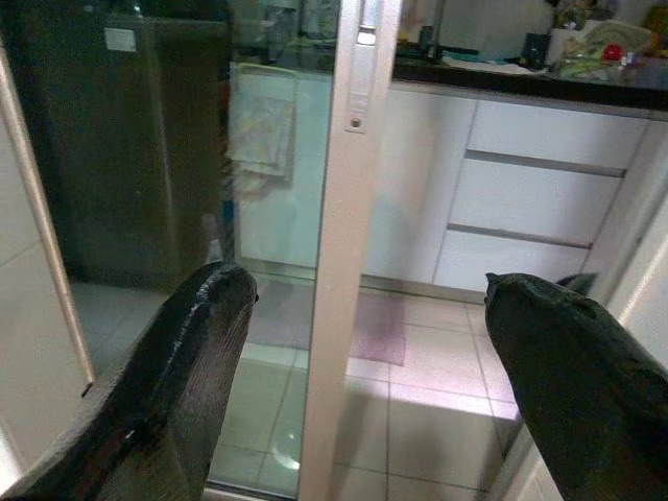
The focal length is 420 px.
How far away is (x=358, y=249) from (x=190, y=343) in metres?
0.462

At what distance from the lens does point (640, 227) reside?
46.8 cm

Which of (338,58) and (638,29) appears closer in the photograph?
(338,58)

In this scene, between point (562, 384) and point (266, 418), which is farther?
point (266, 418)

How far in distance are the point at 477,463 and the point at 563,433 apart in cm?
107.2

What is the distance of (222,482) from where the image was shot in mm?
872

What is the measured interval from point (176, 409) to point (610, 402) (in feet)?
0.211

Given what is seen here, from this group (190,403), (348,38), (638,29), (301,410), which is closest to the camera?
(190,403)

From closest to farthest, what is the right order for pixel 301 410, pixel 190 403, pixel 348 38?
pixel 190 403 < pixel 348 38 < pixel 301 410

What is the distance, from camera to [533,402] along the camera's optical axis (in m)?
0.085

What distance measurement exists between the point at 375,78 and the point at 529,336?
0.383 m

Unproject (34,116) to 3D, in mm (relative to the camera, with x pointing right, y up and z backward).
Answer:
(-357, 152, -507)

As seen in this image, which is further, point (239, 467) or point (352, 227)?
point (239, 467)

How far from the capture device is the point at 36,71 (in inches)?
19.29

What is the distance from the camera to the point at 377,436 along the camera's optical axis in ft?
3.387

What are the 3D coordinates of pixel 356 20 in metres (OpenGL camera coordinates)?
(0.020, 0.212, -0.404)

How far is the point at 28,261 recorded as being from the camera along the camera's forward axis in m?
0.525

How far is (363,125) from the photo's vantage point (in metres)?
0.448

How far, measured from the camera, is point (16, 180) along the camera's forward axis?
1.622ft

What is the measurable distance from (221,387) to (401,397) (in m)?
1.143

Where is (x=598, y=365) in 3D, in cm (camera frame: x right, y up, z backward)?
(4.2, -1.9, -6.7)

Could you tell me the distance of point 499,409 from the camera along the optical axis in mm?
1127
